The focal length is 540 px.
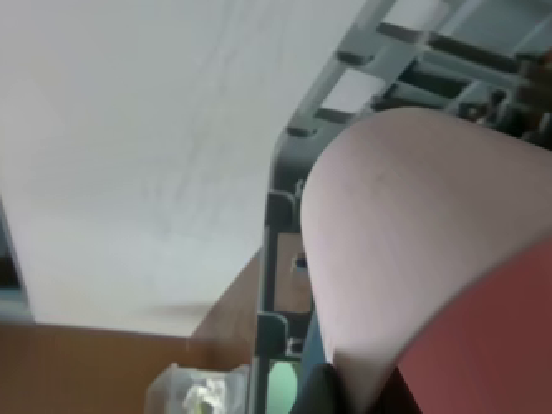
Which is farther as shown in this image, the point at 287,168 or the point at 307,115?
the point at 287,168

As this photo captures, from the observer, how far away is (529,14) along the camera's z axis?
25.9 centimetres

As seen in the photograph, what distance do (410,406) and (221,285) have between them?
3.173 feet

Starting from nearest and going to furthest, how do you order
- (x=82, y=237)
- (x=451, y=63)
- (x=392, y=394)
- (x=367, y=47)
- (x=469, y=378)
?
(x=392, y=394)
(x=469, y=378)
(x=451, y=63)
(x=367, y=47)
(x=82, y=237)

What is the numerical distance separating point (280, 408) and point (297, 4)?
29.4cm

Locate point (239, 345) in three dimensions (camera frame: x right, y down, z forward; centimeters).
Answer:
(-5.4, 21.7, 85.6)

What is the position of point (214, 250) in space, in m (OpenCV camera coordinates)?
(-0.094, 0.070, 0.871)

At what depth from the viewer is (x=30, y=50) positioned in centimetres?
48.6

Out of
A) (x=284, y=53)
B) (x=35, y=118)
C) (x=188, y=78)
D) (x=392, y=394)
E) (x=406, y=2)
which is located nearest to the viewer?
(x=392, y=394)

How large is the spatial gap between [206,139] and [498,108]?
0.358 m

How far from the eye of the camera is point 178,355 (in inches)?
54.90

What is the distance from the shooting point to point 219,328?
104.2cm

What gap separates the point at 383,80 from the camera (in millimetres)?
329

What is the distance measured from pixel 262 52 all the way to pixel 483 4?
236 millimetres

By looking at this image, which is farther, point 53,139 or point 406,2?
point 53,139

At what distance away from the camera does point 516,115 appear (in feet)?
0.924

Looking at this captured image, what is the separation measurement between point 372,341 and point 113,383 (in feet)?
4.493

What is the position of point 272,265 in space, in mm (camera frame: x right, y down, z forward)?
(-1, 43, 398)

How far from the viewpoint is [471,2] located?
0.259 meters

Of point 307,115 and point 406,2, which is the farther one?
point 307,115

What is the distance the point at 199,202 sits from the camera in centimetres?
72.3

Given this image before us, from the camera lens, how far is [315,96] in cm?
35.8

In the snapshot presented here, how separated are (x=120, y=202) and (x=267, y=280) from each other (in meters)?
0.402
